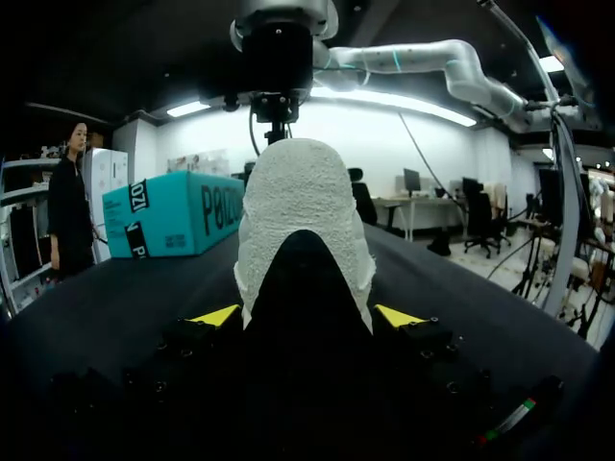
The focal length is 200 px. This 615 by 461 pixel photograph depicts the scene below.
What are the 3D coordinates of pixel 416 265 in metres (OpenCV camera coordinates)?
(0.144, 0.040, 0.241)

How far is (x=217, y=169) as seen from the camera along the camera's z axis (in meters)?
2.791

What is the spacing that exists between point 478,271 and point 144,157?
5.178 metres

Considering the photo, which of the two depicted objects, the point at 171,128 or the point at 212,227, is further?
the point at 171,128

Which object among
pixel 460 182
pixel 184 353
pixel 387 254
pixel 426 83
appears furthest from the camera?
pixel 460 182

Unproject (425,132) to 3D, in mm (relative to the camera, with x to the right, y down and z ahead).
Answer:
(2289, -2028, 3113)

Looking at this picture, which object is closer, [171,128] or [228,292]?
[228,292]

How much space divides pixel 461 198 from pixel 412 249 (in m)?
3.867

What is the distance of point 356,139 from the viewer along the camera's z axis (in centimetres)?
307.6

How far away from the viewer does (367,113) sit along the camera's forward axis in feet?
9.814

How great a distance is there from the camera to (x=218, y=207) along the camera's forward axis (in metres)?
0.449

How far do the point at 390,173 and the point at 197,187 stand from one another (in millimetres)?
3474

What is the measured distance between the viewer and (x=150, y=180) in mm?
291

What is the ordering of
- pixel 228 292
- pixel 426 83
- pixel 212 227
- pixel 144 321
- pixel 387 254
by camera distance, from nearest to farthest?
pixel 144 321 → pixel 228 292 → pixel 387 254 → pixel 212 227 → pixel 426 83

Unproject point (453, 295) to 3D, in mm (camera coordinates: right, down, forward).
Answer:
(141, 58, 154)

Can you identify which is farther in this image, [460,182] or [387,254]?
[460,182]

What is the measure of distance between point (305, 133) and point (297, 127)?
0.523ft

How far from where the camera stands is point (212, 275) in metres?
0.246

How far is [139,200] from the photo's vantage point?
0.296 metres

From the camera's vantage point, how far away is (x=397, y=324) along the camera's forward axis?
0.074m

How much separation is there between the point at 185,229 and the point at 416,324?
0.367m

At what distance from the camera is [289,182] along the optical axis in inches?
3.98

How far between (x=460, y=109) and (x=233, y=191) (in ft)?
14.380
